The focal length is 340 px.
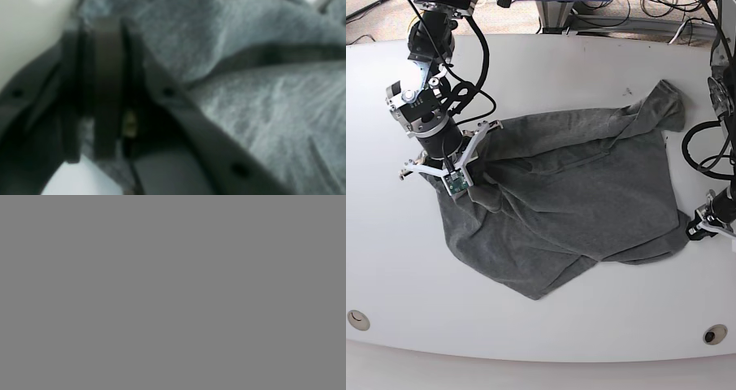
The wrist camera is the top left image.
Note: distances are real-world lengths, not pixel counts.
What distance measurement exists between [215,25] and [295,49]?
0.09 meters

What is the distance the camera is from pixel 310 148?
245mm

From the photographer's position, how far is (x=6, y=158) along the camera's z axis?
0.218 feet

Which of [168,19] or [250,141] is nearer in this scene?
[168,19]

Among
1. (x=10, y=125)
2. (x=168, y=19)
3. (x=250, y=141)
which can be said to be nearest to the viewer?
(x=10, y=125)

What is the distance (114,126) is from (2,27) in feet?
0.17

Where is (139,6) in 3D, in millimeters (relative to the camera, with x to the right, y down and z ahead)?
(-13, -35, 127)

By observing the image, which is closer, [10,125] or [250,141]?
[10,125]

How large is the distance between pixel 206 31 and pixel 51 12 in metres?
0.06

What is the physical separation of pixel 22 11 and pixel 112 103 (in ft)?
0.17

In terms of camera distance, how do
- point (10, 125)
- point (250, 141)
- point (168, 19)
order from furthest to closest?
point (250, 141) > point (168, 19) > point (10, 125)

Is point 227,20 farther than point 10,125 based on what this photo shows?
Yes

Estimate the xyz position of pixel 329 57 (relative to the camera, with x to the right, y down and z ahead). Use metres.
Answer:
(0.088, -0.024, 0.218)

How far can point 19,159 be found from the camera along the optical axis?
74 millimetres

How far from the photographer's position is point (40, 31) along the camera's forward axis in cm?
11.3

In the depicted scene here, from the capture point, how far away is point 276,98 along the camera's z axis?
17.8 centimetres

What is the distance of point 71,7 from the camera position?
12.2cm

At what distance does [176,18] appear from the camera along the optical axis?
0.13 meters

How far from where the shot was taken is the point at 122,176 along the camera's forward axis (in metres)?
0.13

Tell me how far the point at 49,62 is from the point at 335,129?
22.0 centimetres

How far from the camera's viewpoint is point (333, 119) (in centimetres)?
25.1

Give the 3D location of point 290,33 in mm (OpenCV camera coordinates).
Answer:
(62, -36, 199)

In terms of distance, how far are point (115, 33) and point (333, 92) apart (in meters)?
0.17
